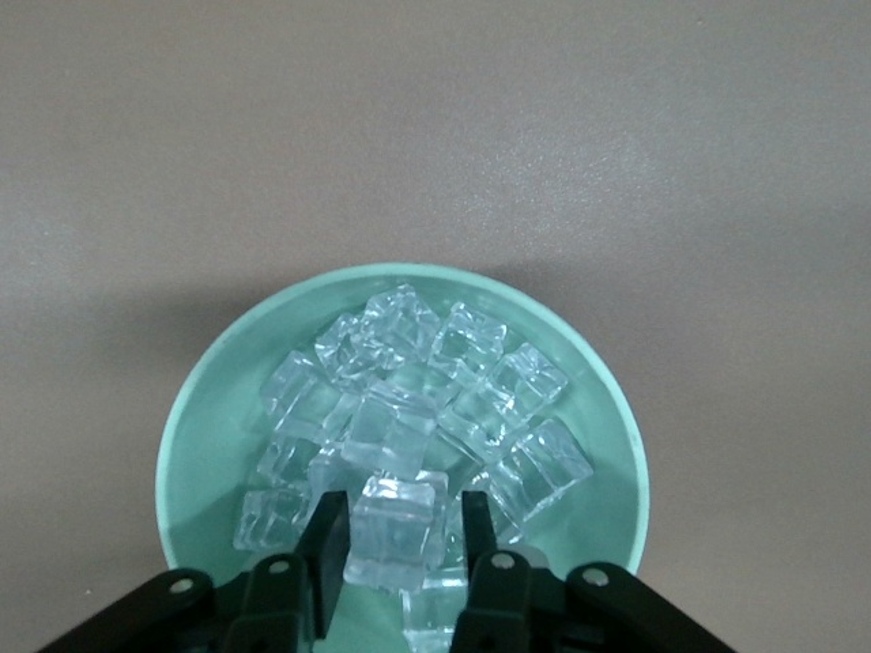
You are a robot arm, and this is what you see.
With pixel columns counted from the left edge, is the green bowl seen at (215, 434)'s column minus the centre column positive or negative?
negative
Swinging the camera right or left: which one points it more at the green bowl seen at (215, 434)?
left
